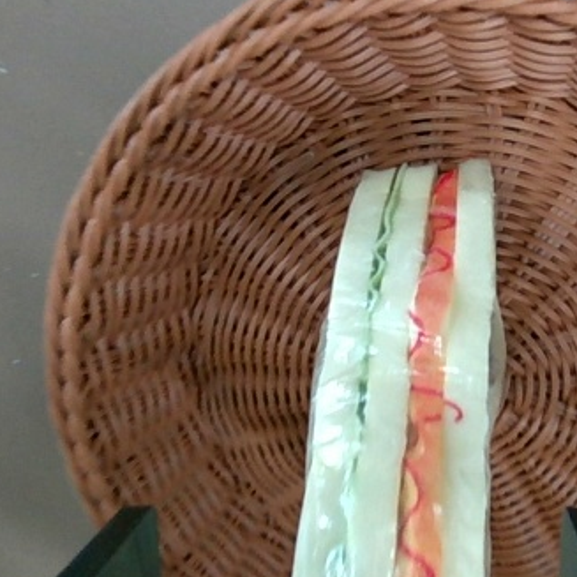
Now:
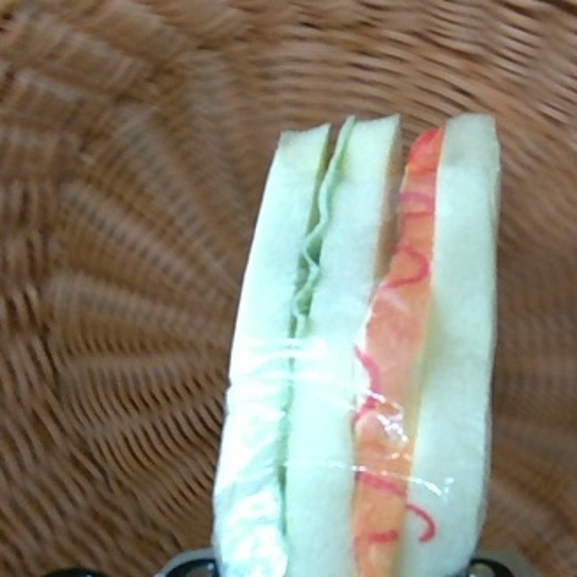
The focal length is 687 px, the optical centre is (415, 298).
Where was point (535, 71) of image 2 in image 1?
out of view
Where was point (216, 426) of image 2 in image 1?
hidden
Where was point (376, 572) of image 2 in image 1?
moved
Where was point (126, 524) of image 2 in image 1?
[253, 525]
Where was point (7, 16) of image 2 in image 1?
[212, 84]
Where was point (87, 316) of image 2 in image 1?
[233, 338]
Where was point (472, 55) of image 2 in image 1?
out of view
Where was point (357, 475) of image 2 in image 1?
moved
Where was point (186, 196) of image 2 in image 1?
[333, 235]
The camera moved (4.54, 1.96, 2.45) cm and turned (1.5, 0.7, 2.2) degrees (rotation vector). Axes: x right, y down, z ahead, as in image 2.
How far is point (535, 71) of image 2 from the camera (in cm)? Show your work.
Same point in image 1: out of view, so can't triangulate
Depth: about 20.5 cm
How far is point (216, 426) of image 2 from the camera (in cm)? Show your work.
Same point in image 1: hidden, so can't triangulate
Depth: about 26.4 cm
